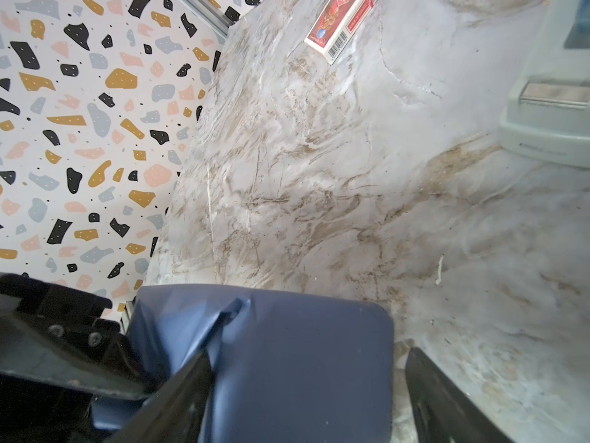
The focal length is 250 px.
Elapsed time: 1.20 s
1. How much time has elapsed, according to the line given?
The elapsed time is 1.20 s.
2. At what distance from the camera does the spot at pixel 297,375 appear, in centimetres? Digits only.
10.6
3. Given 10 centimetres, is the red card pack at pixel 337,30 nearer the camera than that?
No.
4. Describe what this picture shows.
Dark gripper fingers are around a smooth blue-grey item above a marbled surface, with a small red and white box, part of a pale device and a colourful terrazzo-patterned surface also in view.
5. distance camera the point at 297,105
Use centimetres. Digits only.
33.5
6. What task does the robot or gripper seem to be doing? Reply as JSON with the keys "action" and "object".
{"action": "grasping or holding", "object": "smooth blue-grey item"}
